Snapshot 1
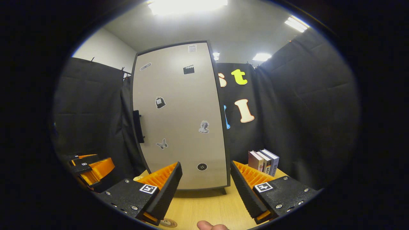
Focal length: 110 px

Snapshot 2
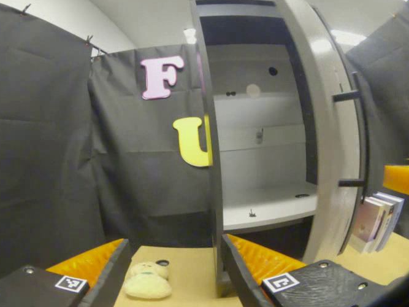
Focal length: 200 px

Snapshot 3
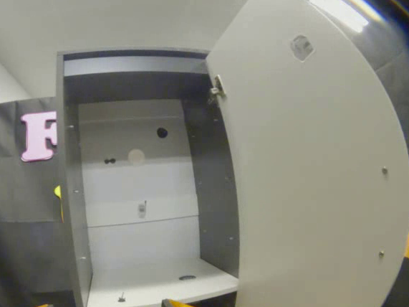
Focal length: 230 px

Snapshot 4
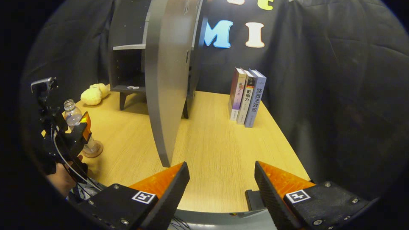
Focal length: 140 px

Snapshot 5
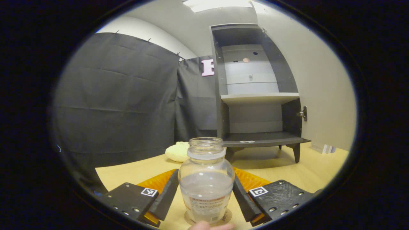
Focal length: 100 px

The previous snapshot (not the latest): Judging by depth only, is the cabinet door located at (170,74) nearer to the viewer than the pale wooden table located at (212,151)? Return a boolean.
true

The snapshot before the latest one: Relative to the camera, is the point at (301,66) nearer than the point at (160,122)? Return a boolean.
false

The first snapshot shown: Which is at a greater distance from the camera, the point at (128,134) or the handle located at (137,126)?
the point at (128,134)

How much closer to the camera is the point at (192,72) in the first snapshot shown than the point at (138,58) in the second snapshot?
86.1 cm

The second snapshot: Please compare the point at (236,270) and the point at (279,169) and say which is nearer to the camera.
the point at (236,270)

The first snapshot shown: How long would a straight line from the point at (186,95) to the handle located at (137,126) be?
23.8 cm

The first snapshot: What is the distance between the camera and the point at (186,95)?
36.0 cm

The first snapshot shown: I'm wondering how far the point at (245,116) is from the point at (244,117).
1.3 cm

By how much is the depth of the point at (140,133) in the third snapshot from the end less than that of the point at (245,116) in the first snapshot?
28.1 cm

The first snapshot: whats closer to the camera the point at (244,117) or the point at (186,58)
the point at (186,58)

